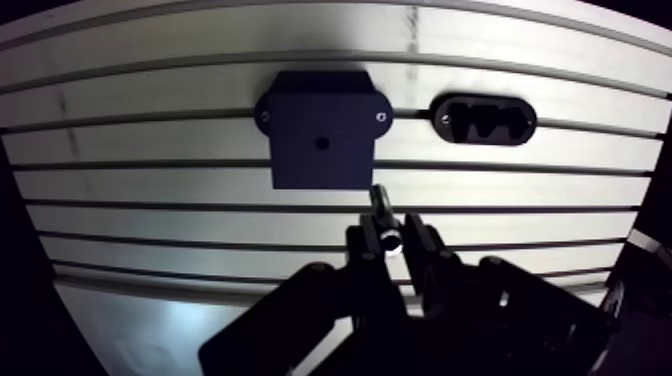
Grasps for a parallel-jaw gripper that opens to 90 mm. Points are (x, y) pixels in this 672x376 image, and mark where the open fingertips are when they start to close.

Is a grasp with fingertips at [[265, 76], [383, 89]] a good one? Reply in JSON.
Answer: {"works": true}

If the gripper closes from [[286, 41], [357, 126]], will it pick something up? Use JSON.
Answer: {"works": false, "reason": "finger_hits_object"}

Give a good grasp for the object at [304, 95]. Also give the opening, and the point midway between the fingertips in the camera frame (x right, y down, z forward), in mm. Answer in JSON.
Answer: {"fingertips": [[265, 127], [381, 128]], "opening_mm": 90, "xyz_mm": [2, -50, 294]}

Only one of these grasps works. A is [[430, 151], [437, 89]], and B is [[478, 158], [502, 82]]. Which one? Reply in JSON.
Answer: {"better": "B", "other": "misses"}

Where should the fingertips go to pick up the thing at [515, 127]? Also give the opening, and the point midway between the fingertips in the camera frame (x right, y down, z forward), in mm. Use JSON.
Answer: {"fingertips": [[482, 150], [492, 93]], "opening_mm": 56, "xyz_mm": [148, -62, 316]}

